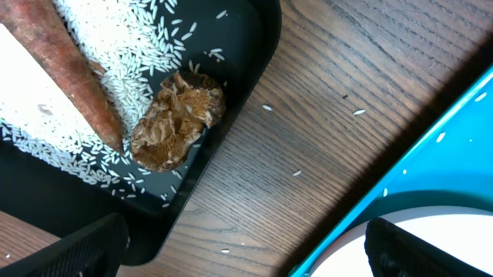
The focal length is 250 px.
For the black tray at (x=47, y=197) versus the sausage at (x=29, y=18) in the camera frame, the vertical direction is down.
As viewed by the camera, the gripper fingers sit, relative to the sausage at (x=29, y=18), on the right.
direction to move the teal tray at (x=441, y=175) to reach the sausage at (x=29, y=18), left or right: left
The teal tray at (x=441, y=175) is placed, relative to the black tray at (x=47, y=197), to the right in this shot.
